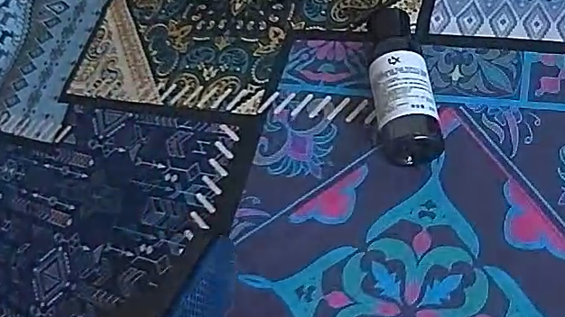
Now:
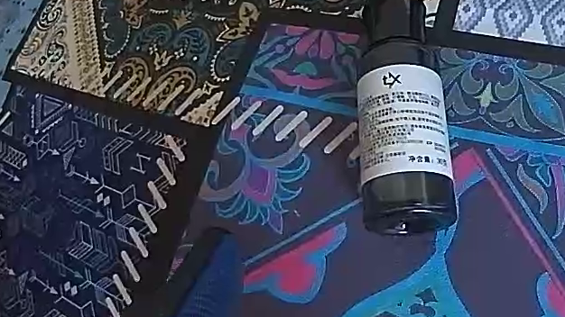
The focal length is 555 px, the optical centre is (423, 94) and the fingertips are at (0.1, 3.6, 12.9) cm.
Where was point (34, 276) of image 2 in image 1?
[109, 247]
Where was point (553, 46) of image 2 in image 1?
[499, 37]
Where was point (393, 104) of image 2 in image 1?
[396, 74]
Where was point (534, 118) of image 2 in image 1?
[490, 84]
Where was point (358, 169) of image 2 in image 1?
[374, 123]
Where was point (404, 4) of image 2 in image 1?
[395, 14]
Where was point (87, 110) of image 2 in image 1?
[148, 115]
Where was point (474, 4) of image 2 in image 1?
[442, 15]
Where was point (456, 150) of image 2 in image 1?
[439, 109]
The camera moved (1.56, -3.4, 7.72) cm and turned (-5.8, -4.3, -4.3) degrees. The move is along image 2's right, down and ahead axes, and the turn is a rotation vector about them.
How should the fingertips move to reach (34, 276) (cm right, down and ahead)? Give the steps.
In image 1: (109, 247)
Lens distortion: too large to triangulate
Estimated depth ≈ 17.3 cm
Right of the camera ≈ -15.6 cm
Down from the camera ≈ 7.3 cm
From the fingertips = (right, down, depth) - fingertips = (-15.6, 7.3, 17.3) - (0.1, 3.6, 12.9) = (-15.7, 3.7, 4.4) cm
Is that point where the fingertips would close? no
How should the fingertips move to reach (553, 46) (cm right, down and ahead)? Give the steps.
In image 1: (499, 37)
Lens distortion: small
Without the rotation = (499, 37) rotated by (5.8, 4.3, 4.3) degrees = (550, -14)
Disparity in y = -14 - 46 = -60 px
Pixels from centre = -14 - 94 = -108 px
Depth = (focal length × move down - pixels from centre × move ahead) / disparity = (555 × (-3.4) - (-108) × 7.72) / (-60) = (-1887 - (-833.76)) / (-60) = -1053.24 / (-60) = 17.6 cm
Right of the camera = (x - centre x) × depth / focal length = (553 - 423) × 17.6 / 555 = 4.1 cm
Down from the camera = (y - centre y) × depth / focal length = (46 - 94) × 17.6 / 555 = -1.5 cm
From the fingertips = (right, down, depth) - fingertips = (4.1, -1.5, 17.6) - (0.1, 3.6, 12.9) = (4.0, -5.1, 4.7) cm
Is that point where the fingertips would close? no
